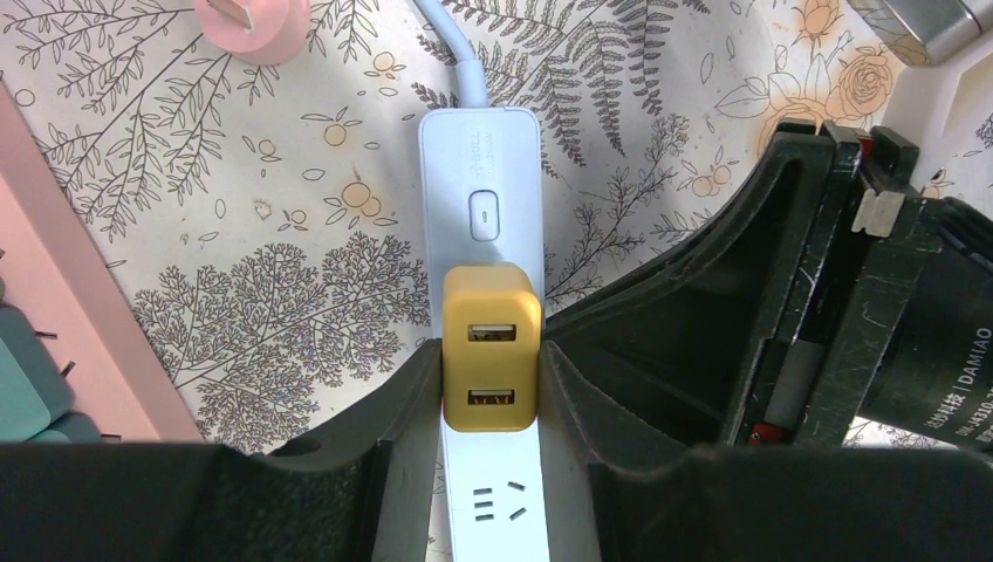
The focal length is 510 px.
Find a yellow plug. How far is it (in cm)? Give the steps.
Pixel: (491, 305)
Opposite edges: (443, 348), (539, 348)
Apparent size = 539 - 443 = 96 px
True size ~ 2.5 cm
Depth = focal length * true size / apparent size = 510 * 2.5 / 96 = 13.3 cm
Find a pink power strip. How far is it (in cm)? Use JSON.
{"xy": [63, 292], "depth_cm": 16.8}
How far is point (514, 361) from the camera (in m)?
0.131
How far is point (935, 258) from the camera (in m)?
0.118
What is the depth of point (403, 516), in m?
0.075
